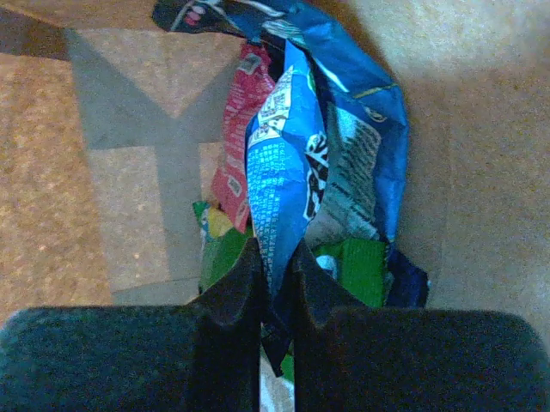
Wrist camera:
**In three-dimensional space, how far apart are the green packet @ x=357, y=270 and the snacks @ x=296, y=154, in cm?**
5.7cm.

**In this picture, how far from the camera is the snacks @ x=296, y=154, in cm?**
12.3cm.

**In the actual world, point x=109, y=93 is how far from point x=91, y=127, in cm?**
2.6cm.

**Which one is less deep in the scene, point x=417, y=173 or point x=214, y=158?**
Point x=417, y=173.

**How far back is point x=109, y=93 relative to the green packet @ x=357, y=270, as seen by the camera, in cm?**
8.1cm.

